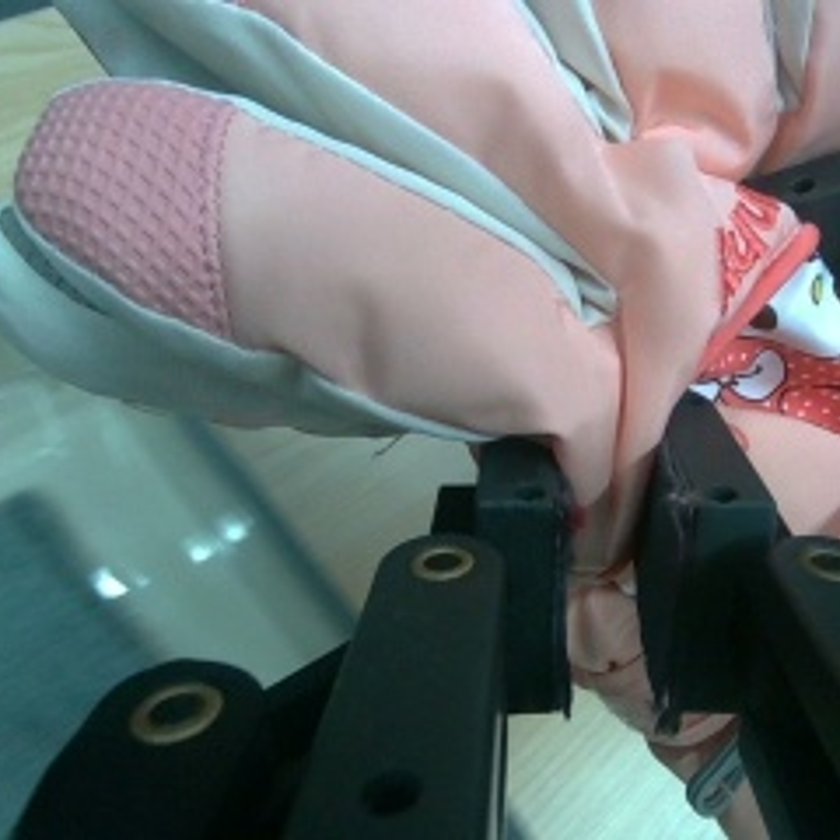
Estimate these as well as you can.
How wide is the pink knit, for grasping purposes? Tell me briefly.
Around 18 mm across.
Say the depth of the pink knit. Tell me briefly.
Its depth is about 67 mm.
